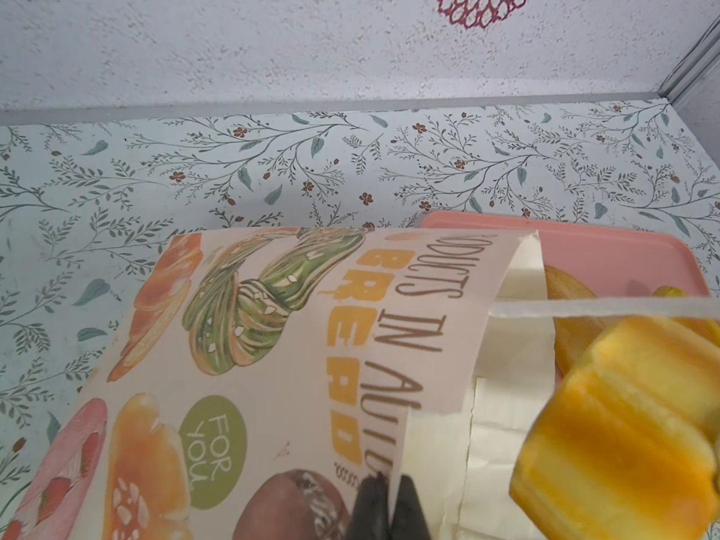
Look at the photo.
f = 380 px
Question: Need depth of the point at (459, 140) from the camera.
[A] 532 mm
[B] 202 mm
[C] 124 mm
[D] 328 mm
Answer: A

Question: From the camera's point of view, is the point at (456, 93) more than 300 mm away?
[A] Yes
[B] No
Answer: A

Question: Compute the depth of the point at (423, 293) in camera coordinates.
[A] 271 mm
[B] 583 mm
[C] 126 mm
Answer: C

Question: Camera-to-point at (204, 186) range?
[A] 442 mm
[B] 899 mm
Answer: A

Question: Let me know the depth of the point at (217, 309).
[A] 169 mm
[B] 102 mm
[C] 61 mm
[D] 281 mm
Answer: A

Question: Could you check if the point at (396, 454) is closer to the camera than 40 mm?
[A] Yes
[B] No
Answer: B

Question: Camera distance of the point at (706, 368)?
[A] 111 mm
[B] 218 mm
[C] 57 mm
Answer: A

